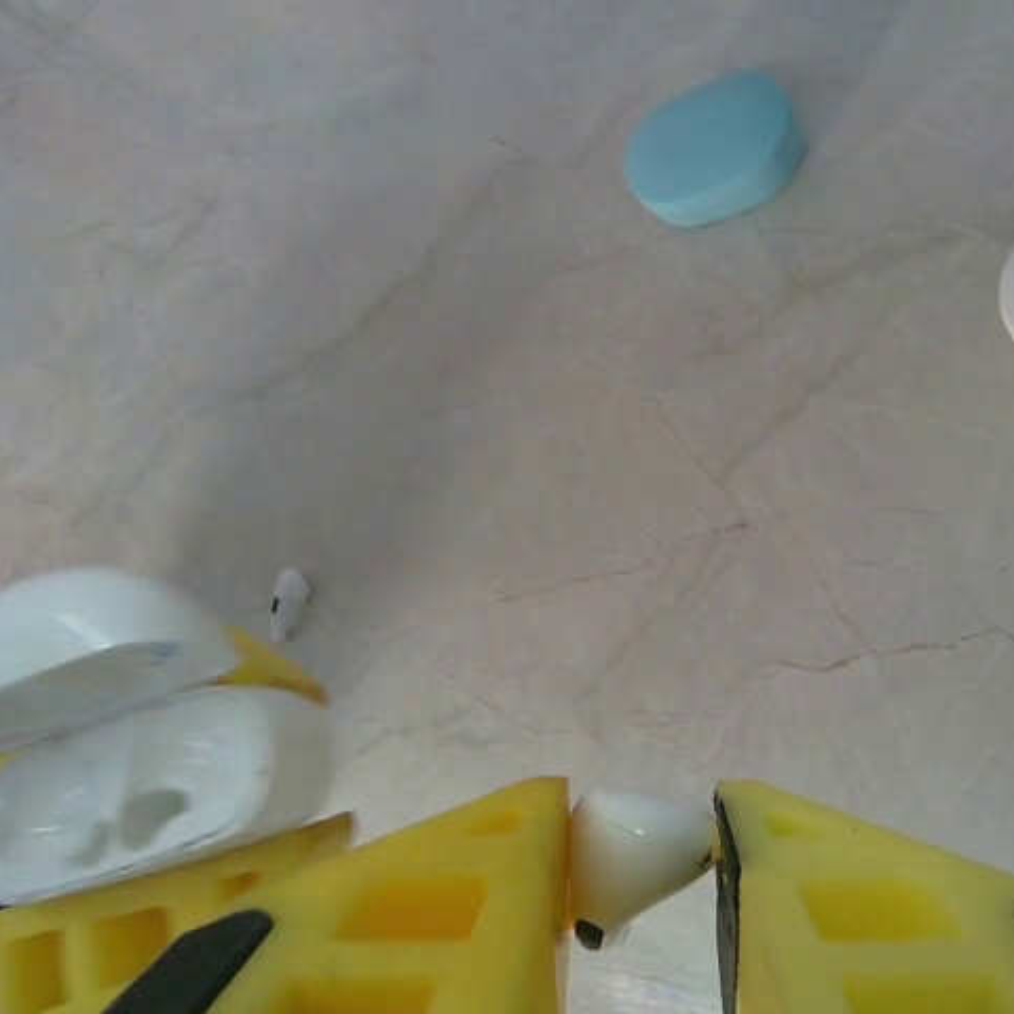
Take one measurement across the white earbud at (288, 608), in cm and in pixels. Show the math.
Real size ≈ 3.2 cm
Opposite edges: (284, 638), (295, 569)
Size in pixels = √((295 − 284)² + (638 − 569)²) = 70 px
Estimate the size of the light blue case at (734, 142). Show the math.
Real size ≈ 5.8 cm
Opposite edges: (629, 188), (792, 118)
Size in pixels = √((792 − 629)² + (188 − 118)²) = 177 px
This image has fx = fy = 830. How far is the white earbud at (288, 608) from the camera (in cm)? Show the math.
Depth = focal length × real size / size in pixels = 830 × 3.2 / 70 = 37.9 cm
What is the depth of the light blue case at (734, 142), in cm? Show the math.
Depth = focal length × real size / size in pixels = 830 × 5.8 / 177 = 27.2 cm
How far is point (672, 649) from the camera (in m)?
0.279
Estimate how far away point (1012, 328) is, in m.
0.223
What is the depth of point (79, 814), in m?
0.112
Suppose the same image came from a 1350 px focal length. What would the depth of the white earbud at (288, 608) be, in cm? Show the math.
Depth = focal length × real size / size in pixels = 1350 × 3.2 / 70 = 61.7 cm
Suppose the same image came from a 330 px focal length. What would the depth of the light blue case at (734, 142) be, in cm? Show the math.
Depth = focal length × real size / size in pixels = 330 × 5.8 / 177 = 10.8 cm
